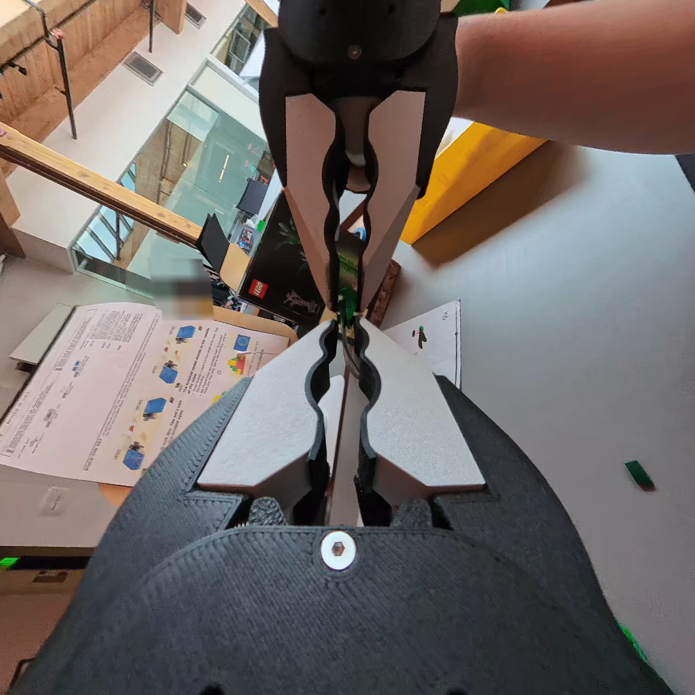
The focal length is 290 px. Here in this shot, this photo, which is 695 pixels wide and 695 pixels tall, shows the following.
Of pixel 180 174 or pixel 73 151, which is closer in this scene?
pixel 73 151

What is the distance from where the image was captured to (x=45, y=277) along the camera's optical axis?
365.1 centimetres

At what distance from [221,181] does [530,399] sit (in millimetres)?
5900

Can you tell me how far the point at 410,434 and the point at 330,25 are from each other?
0.176 meters

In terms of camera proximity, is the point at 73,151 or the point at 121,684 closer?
the point at 121,684

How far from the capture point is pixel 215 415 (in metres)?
0.082

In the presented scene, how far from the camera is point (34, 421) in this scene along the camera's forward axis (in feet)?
1.474

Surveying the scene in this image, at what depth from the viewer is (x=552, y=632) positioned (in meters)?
0.041

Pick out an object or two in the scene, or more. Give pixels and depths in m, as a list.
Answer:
- grey table (564,300): 0.310 m

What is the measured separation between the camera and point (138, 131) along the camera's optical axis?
4.257m

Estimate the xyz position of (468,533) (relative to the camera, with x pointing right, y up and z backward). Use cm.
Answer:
(2.3, -3.6, -5.6)

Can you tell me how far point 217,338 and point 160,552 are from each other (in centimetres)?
51.7

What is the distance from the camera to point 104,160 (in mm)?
3886

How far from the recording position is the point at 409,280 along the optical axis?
552 millimetres

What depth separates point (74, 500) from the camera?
10.823 ft

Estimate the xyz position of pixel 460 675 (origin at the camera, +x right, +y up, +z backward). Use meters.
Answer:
(0.015, -0.043, -0.038)

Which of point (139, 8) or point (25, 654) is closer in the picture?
point (25, 654)

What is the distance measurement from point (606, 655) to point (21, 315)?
16.917ft
